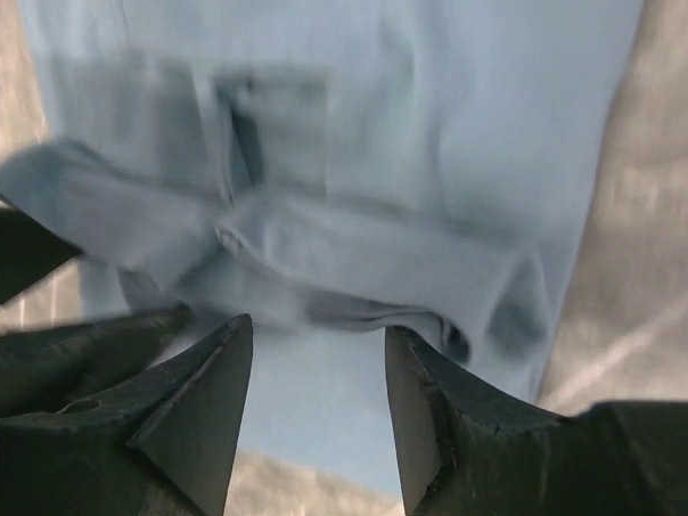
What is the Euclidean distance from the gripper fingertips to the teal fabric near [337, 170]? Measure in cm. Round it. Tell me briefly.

roughly 7cm

